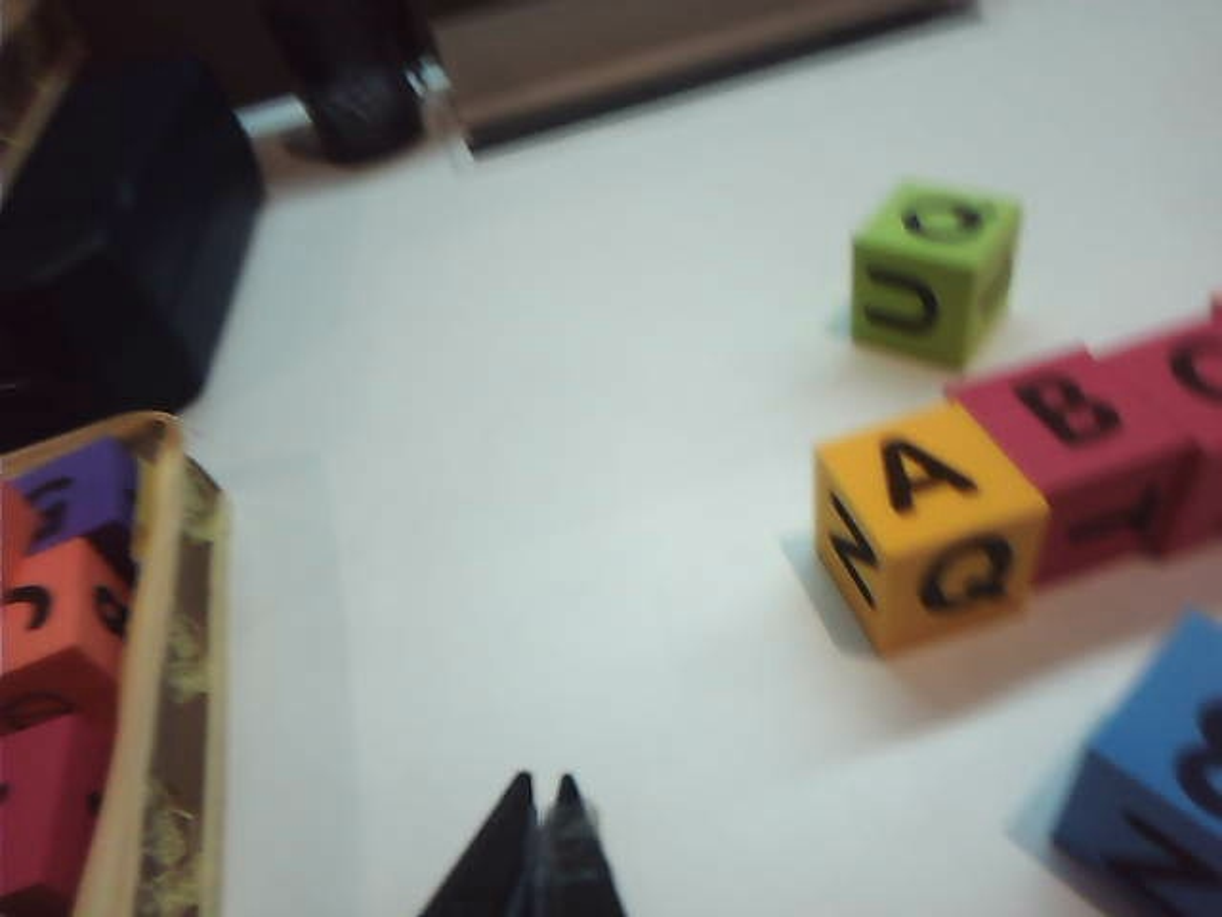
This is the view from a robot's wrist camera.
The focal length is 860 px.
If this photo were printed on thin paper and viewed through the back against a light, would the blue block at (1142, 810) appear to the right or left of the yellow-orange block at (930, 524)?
left
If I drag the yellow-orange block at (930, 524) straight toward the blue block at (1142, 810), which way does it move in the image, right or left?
right
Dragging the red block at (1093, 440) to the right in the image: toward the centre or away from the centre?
away from the centre
